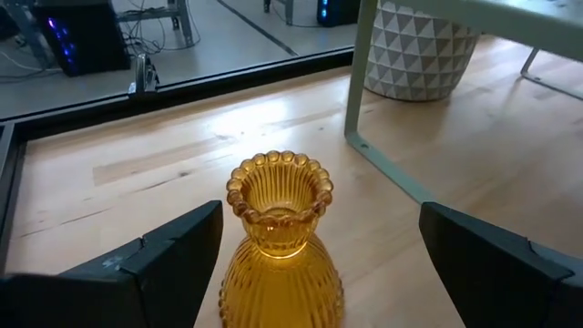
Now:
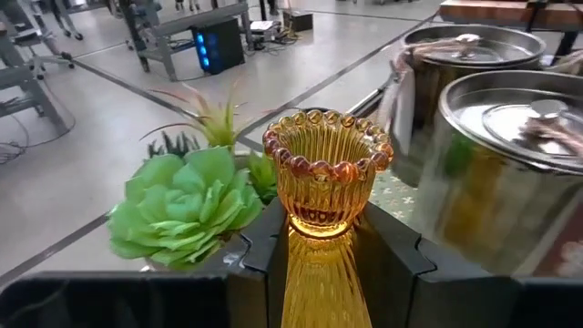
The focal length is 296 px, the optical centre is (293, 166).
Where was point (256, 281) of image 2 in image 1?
on the gripper
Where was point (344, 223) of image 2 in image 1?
moved
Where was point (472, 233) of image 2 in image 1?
out of view
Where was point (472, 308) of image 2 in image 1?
on the gripper
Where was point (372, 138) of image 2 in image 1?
moved
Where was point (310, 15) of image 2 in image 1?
out of view
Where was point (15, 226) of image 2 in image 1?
hidden
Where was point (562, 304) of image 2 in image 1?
on the gripper
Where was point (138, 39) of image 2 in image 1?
out of view
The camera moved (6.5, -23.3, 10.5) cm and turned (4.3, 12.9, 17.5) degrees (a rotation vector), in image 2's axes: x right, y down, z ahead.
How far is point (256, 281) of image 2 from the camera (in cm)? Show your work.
Match in image 1: it moves with the camera, so can't triangulate
Estimated depth ~ 5.4 cm
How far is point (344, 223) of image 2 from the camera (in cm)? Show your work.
Match in image 1: it moved, so can't triangulate
Estimated depth ~ 9.3 cm
